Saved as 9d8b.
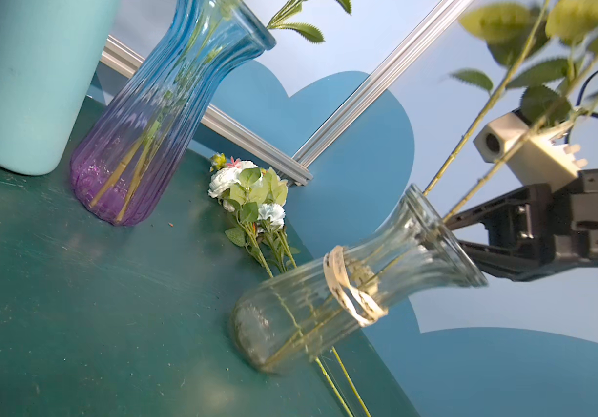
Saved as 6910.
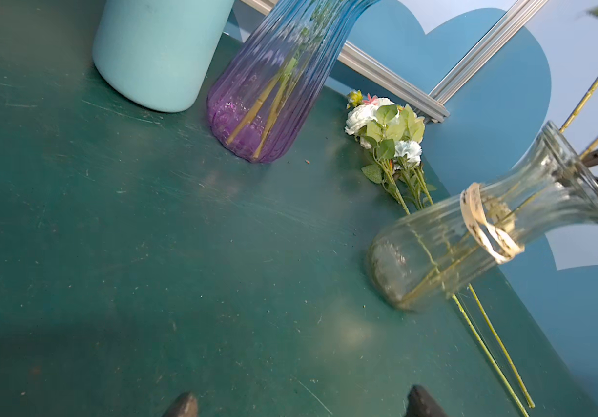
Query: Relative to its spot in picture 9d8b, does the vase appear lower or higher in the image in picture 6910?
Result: Higher.
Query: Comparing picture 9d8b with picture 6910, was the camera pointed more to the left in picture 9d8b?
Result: No.
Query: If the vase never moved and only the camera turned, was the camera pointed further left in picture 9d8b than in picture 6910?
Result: No.
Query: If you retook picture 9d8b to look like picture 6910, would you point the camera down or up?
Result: Down.
